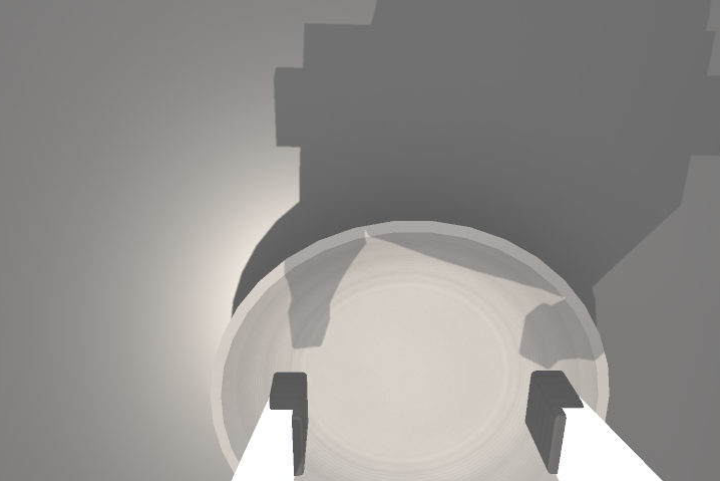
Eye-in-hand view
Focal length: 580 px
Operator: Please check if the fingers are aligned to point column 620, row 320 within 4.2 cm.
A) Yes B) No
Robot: B
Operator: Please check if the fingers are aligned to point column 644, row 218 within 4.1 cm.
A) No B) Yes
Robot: A
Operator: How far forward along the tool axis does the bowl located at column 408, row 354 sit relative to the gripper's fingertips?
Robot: 2.2 cm
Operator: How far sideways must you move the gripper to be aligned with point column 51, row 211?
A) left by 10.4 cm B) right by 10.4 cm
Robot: A
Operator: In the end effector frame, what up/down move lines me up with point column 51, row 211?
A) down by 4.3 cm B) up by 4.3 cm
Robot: B
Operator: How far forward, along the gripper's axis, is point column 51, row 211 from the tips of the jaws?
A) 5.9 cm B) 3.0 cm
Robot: B
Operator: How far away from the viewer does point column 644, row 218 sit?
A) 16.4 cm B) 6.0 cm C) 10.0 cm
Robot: A
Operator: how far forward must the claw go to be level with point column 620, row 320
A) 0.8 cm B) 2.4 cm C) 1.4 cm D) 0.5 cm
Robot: B
